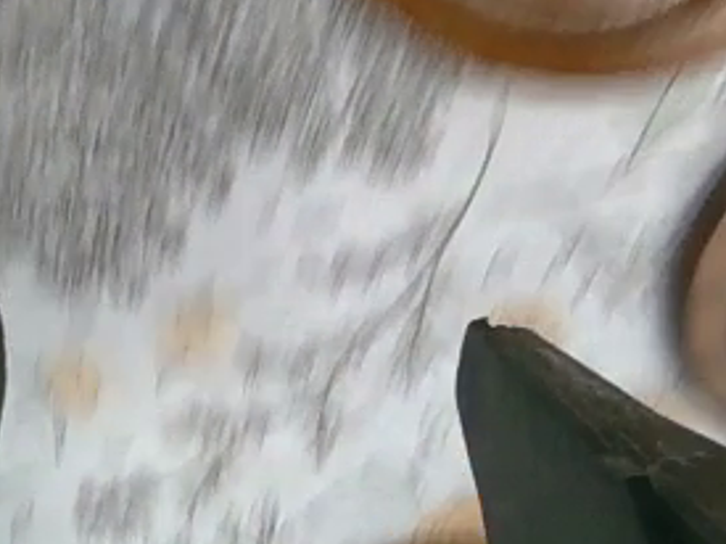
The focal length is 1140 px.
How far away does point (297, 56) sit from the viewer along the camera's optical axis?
0.21m

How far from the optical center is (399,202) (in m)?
0.23

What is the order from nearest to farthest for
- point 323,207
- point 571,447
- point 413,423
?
point 571,447
point 323,207
point 413,423

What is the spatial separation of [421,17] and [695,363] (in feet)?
0.32

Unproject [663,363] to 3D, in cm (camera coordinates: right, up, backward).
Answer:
(6.3, -1.9, -25.1)

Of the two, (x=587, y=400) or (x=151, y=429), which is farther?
(x=151, y=429)

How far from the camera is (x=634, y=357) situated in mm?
250

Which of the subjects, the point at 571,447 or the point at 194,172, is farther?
the point at 194,172

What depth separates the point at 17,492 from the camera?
0.807 feet

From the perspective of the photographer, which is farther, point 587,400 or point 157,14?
point 157,14

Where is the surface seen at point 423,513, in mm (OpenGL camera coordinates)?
(13, -54, -262)

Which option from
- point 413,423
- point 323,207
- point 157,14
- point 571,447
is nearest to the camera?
point 571,447

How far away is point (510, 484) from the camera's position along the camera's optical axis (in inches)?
5.11

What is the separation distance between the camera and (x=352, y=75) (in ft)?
0.70

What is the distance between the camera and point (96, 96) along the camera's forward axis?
20.8 cm

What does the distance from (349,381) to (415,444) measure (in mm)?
22

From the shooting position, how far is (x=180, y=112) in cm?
21.1

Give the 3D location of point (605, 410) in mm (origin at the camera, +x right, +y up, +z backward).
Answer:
(23, -13, -111)

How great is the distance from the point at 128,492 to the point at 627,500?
0.17 m

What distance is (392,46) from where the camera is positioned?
21.1cm

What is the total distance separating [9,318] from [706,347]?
143 millimetres

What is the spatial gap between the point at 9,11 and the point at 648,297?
141 millimetres
